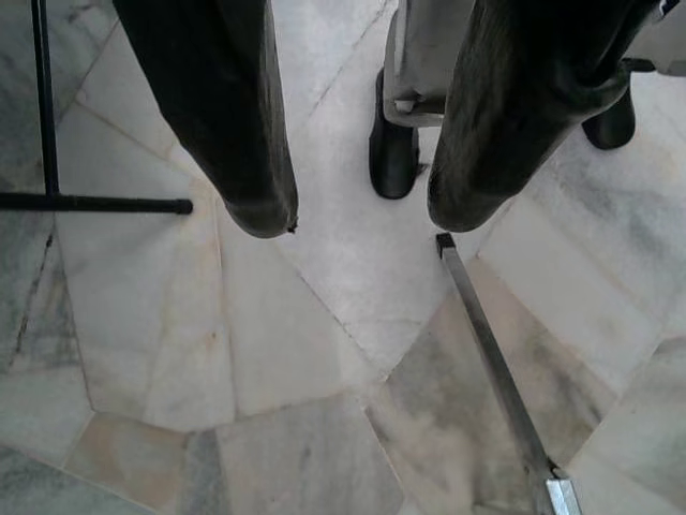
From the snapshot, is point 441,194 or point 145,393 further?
point 145,393

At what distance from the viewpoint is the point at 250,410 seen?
0.64 m

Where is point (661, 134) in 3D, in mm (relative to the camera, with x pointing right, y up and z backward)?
(449, 178, -602)

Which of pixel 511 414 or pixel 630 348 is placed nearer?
pixel 511 414

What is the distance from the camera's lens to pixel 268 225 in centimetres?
9.3

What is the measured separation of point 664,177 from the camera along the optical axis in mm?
607

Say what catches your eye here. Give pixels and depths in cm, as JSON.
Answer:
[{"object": "rack leg", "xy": [498, 370], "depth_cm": 41.3}]

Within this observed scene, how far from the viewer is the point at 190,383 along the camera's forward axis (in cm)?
63.8

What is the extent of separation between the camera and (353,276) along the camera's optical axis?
0.62 meters

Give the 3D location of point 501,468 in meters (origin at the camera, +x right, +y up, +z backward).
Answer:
(0.234, -0.308, -0.632)

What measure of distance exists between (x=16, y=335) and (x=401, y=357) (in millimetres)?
575

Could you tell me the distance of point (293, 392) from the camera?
635 mm

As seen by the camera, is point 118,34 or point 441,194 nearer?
point 441,194

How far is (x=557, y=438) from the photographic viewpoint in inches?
24.66

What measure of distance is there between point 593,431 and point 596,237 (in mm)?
285

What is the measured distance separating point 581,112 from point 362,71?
1.931ft

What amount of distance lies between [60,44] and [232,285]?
418 millimetres

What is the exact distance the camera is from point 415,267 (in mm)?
620
